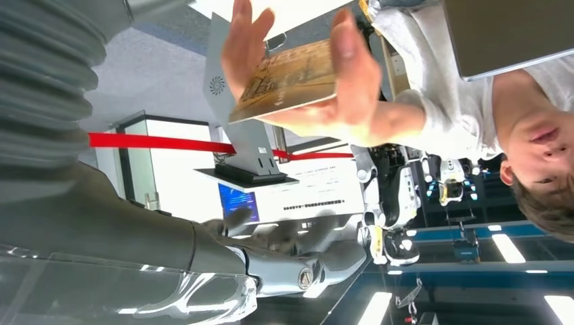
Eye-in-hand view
Tell me: the point at (369, 153) or the point at (214, 45), which is nearer the camera? Format: JSON
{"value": "point at (214, 45)"}
Next, the distance between the point at (369, 153) and the point at (214, 45). Report lengths in m. Round it. Format: JSON
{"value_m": 1.1}
